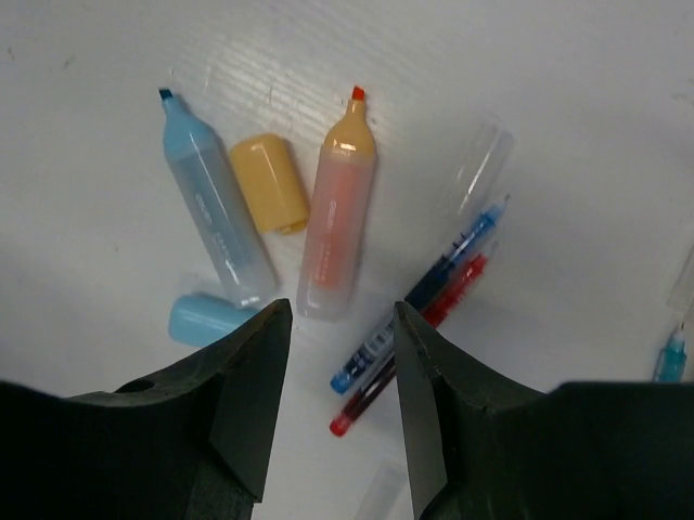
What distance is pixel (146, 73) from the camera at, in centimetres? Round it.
~19 cm
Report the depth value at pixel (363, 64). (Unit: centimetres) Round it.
~18 cm
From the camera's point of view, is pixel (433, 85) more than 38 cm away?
No
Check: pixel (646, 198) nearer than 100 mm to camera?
No
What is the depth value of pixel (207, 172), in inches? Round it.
~7 in
